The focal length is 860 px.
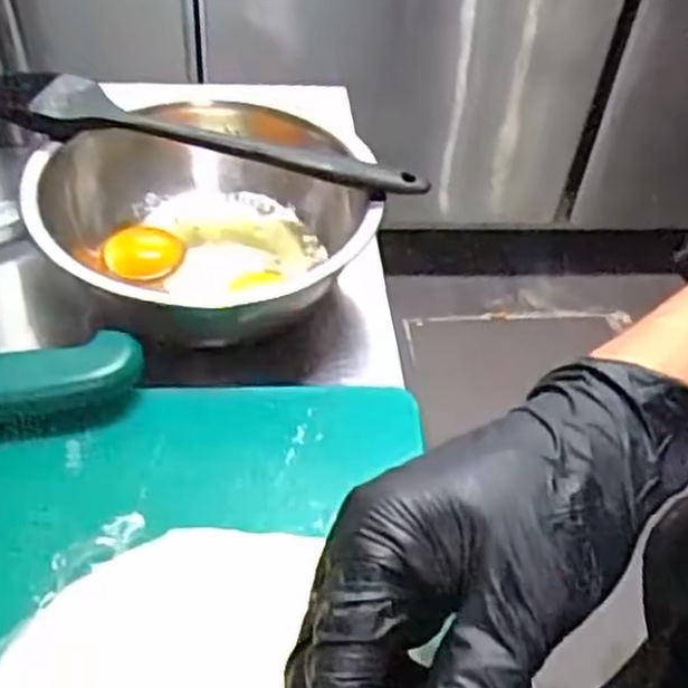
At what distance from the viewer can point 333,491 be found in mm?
366

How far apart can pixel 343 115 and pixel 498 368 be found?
45.52 inches

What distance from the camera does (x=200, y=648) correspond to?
29.5 centimetres

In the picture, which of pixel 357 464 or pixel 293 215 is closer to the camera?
pixel 357 464

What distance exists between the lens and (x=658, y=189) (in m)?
1.713

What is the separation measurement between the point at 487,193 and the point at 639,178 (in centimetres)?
32.3

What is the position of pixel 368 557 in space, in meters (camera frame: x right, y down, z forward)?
(0.006, 0.056, 0.223)

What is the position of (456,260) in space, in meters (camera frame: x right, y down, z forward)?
(0.232, -0.172, 1.761)

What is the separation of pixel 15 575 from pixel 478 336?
144.9 cm

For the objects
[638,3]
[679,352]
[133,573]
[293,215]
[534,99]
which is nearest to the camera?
[679,352]

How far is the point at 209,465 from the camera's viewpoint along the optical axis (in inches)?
14.87

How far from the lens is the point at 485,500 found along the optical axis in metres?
0.227

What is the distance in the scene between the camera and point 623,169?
1650mm

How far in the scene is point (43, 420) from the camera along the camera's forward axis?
1.258 ft

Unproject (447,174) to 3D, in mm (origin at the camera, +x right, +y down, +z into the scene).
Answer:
(218, -357, 1805)

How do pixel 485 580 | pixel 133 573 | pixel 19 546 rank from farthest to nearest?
pixel 19 546
pixel 133 573
pixel 485 580

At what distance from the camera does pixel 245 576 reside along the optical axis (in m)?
0.319

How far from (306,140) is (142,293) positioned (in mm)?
173

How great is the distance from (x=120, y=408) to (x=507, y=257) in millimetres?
1470

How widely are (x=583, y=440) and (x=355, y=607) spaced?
78mm

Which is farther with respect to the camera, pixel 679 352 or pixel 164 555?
pixel 164 555

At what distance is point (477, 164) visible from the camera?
179.5cm

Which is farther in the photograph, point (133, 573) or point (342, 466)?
point (342, 466)
